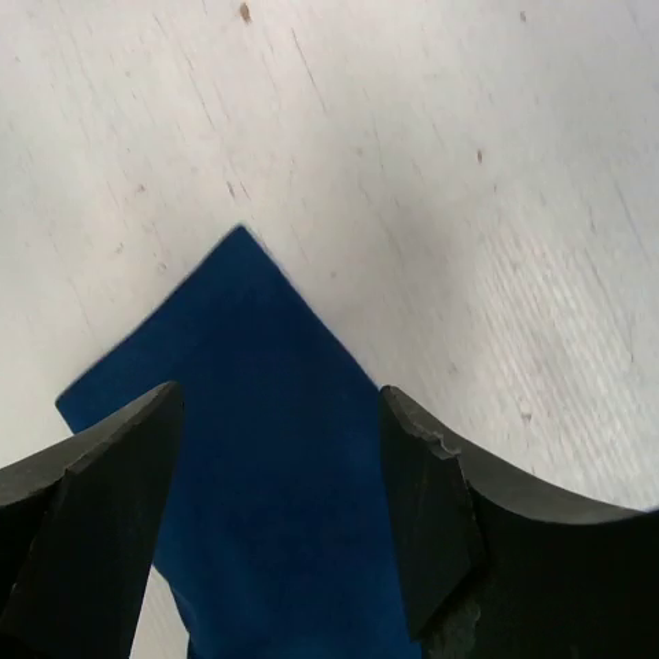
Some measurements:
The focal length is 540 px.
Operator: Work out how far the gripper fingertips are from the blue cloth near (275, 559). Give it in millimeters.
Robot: 102 mm.
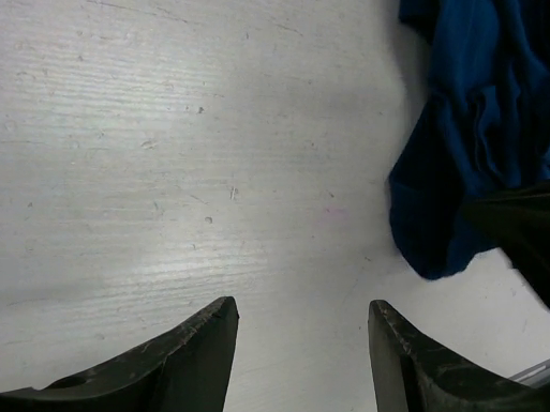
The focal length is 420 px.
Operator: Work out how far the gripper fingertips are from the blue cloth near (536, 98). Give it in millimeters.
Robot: 242 mm.
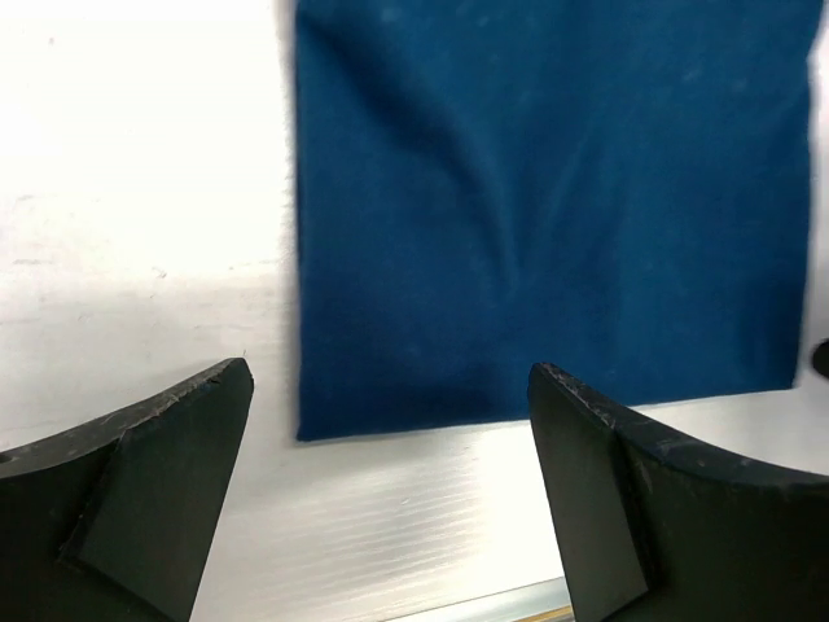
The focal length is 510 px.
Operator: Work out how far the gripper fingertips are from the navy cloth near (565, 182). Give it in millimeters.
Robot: 99 mm.
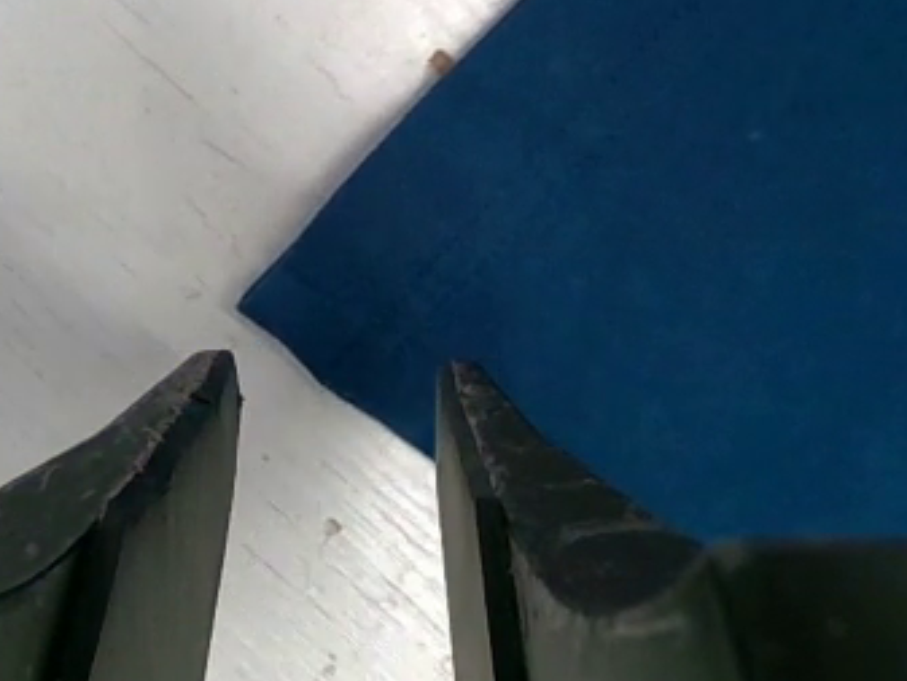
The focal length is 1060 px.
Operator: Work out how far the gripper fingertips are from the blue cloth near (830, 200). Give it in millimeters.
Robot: 87 mm.
